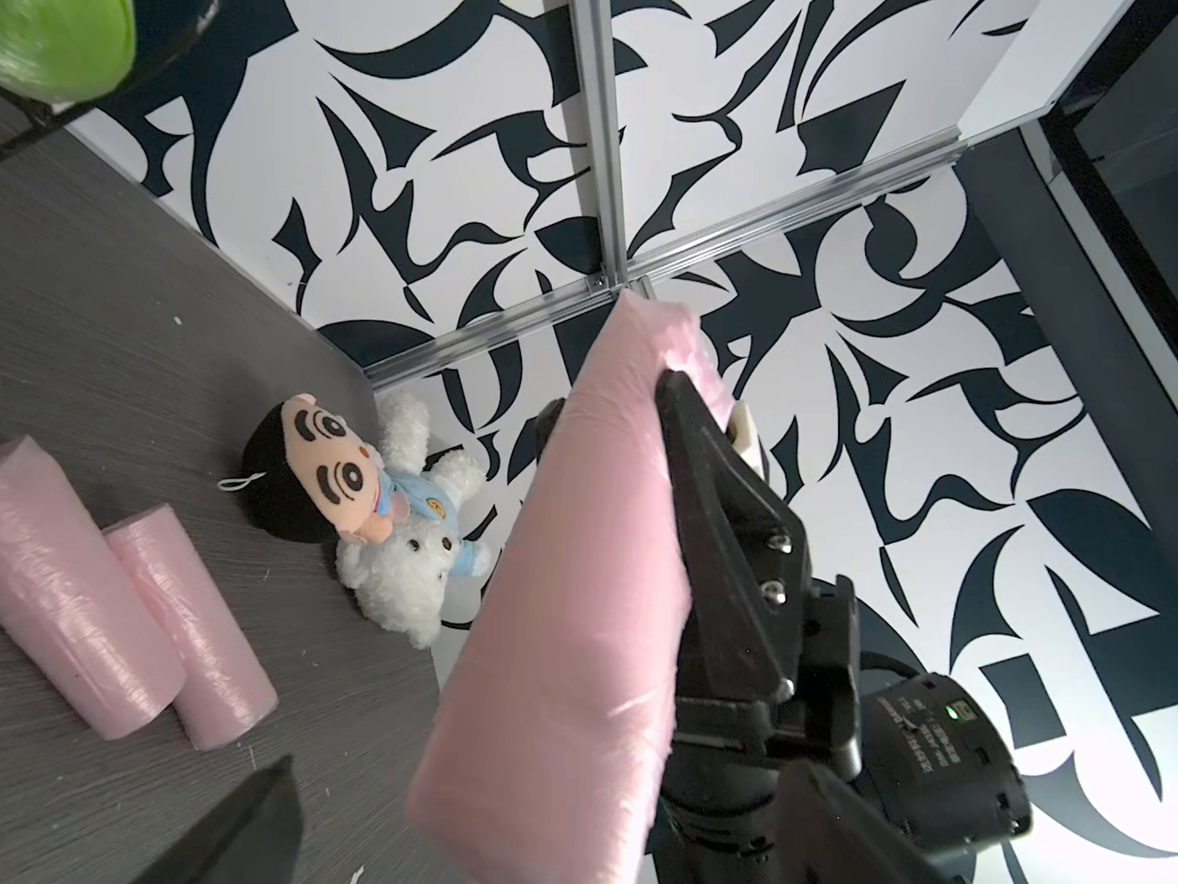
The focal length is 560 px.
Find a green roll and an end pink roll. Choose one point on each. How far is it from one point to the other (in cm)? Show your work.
Green roll: at (55, 50), depth ≈ 15.0 cm
End pink roll: at (223, 701), depth ≈ 34.3 cm
Offset across the image ≈ 24.0 cm
Depth offset = 34.3 - 15.0 = 19.3 cm
Straight-line distance = √(offset across the image² + depth offset²) = √(24.0² + 19.3²) = 30.8 cm
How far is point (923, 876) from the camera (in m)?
0.072
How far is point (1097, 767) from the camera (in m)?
0.646
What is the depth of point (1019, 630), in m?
0.686
